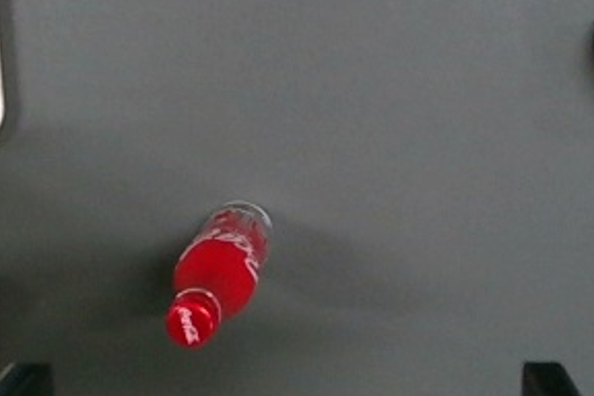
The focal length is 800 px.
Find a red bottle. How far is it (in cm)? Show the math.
Location: (217, 275)
Opposite edges: (177, 260), (255, 288)
Size in pixels = sqrt((255 - 177)^2 + (288 - 260)^2) = 83 px
Physical size ≈ 5.3 cm
Depth = focal length * physical size / size in pixels = 800 * 5.3 / 83 = 51.1 cm
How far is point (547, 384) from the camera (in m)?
0.127
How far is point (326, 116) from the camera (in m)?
0.614
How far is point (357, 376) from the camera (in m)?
0.638
